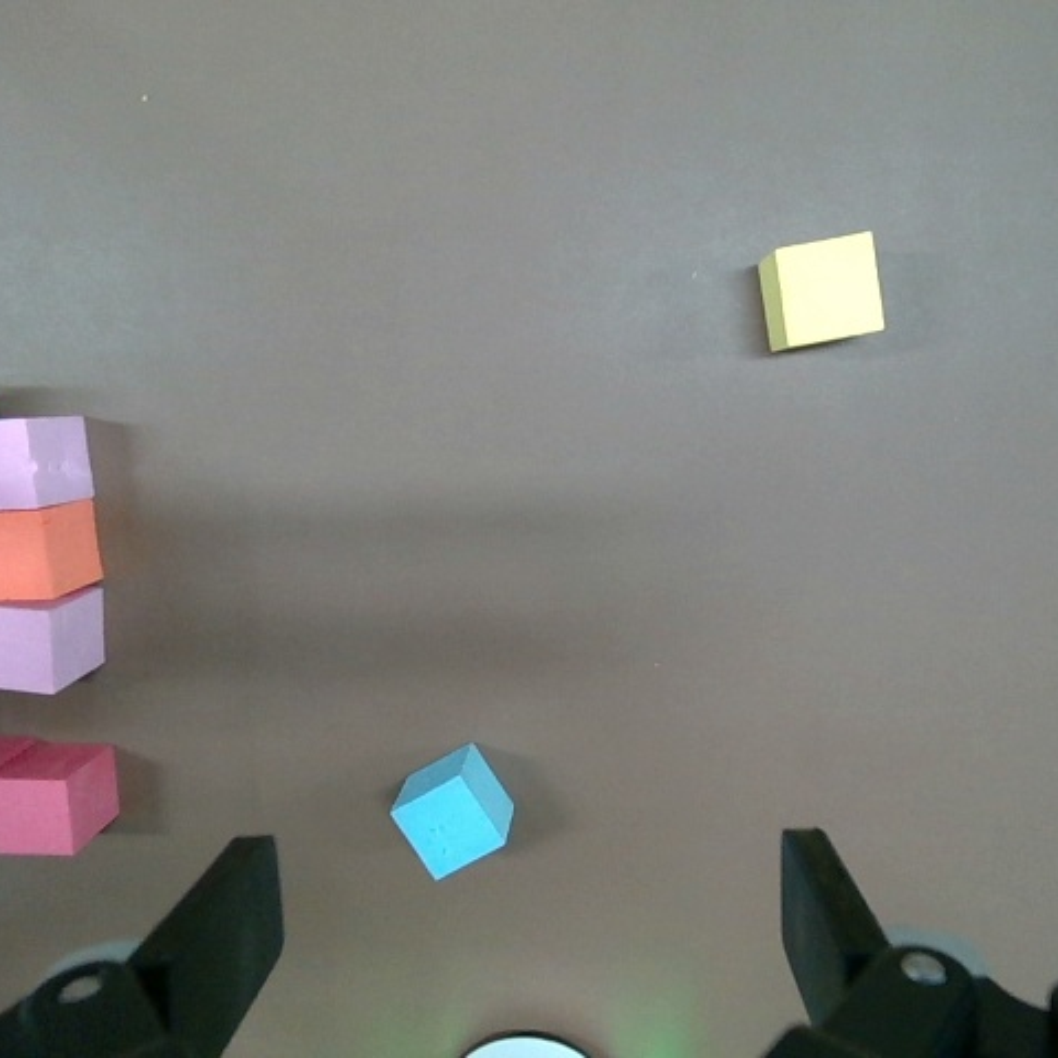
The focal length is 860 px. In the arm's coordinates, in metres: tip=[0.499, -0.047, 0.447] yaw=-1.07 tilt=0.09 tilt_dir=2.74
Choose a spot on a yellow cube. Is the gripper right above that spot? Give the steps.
Yellow cube: pixel (821, 296)
Going straight down, the gripper lands at: (611, 508)
Error right in the image ≈ 0.128 m
Error up in the image ≈ 0.136 m
Image right, in the arm's axes = (cos(yaw), sin(yaw)) = (cos(-1.07), sin(-1.07)) = (0.480, -0.877)
Image up, in the arm's axes = (-sin(yaw), cos(yaw)) = (0.877, 0.480)
Move = error right · image right + error up · image up = 0.128 · (0.480, -0.877) + 0.136 · (0.877, 0.480) = (0.181, -0.047) m
New position = tip + move = (0.499, -0.047) + (0.181, -0.047) = (0.680, -0.094) m
Length of the move = √(0.181² + (-0.047)²) = 0.187 m
Lined up (within 0.02 m)? 0.187 ≥ 0.02, so no
